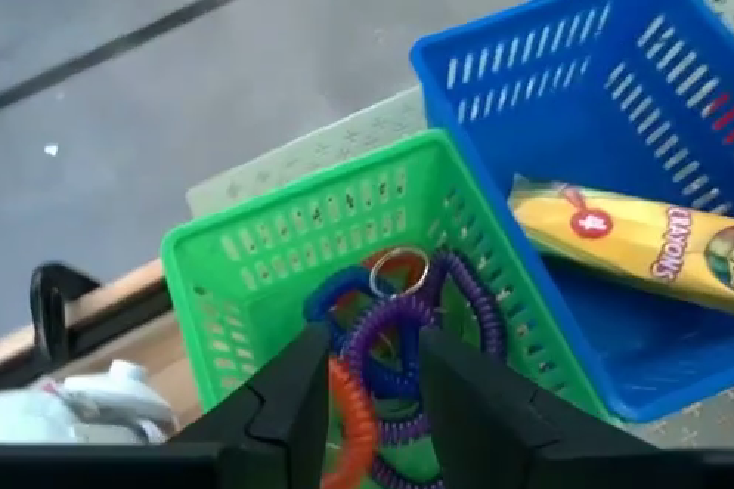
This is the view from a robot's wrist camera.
Operator: Which way should the yellow crayon box at pixel (650, 251) be pushed to move it toward the nearest side edge of the photo, right or left?
Robot: right
Operator: Which half of a mirrored copy of this photo contains the part of the blue basket at pixel (591, 89), right or left?
Robot: left
